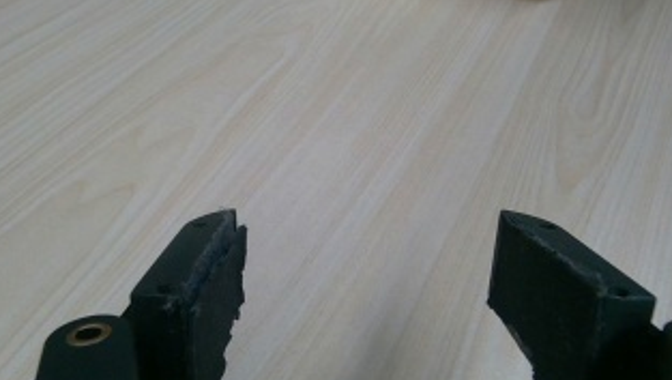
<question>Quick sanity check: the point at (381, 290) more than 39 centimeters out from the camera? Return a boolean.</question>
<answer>false</answer>
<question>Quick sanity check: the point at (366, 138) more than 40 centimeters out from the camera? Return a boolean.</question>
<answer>false</answer>
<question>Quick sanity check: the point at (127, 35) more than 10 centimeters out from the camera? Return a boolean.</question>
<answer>true</answer>
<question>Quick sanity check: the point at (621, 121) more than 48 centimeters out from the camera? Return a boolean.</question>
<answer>false</answer>
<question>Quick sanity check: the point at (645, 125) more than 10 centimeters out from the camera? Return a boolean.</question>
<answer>true</answer>
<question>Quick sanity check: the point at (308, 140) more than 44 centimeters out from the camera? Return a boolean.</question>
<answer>false</answer>
